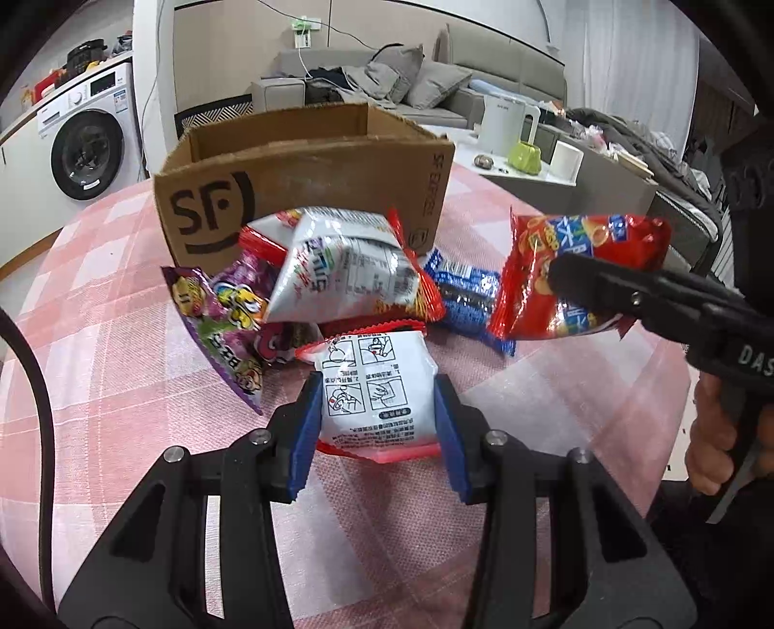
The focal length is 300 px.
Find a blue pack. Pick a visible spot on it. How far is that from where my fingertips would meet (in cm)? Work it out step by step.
Where the fingertips would meet: at (379, 381), depth ≈ 13.1 cm
Blue pack: at (465, 295), depth ≈ 19.5 cm
Ahead = object depth - fingertip depth = 19.5 - 13.1 = 6.4 cm
Right of the fingertips ≈ 5.8 cm
Down from the fingertips ≈ -4.0 cm
Straight-line distance = √(ahead² + right² + down²) = √(6.4² + 5.8² + (-4.0)²) = 9.5 cm
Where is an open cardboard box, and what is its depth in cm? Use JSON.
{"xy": [310, 165], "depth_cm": 17.2}
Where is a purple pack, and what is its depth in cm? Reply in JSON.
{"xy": [223, 329], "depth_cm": 14.5}
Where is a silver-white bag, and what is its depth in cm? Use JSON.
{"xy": [339, 266], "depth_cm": 13.7}
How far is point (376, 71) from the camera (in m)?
1.551
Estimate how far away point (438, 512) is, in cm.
12.7
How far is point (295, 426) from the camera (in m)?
0.082
